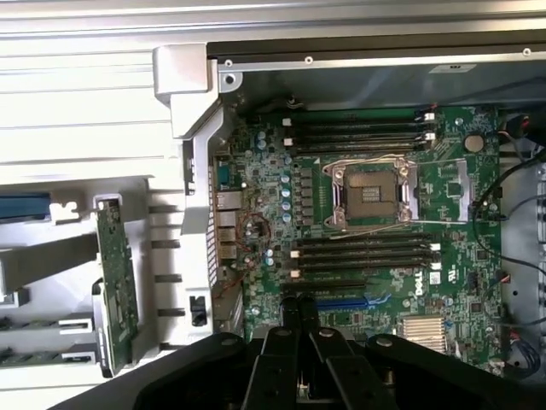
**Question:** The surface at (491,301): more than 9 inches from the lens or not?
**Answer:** Yes

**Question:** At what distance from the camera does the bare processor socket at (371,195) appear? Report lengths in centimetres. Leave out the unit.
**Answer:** 36.0

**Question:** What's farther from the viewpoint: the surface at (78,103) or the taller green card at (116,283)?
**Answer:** surface at (78,103)

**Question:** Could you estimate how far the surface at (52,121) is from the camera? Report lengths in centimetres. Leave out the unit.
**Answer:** 37.9

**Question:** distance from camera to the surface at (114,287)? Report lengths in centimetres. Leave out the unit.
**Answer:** 32.1

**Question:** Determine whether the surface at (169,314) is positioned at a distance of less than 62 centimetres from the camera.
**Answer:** Yes

